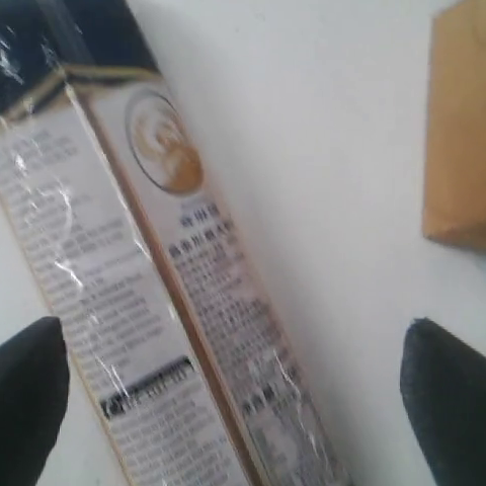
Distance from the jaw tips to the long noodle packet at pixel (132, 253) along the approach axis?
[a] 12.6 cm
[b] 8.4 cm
[b] 8.4 cm
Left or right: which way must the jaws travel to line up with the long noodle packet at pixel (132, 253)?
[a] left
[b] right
[a] left
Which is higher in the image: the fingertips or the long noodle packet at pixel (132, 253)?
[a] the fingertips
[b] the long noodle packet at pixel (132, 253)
[b] the long noodle packet at pixel (132, 253)
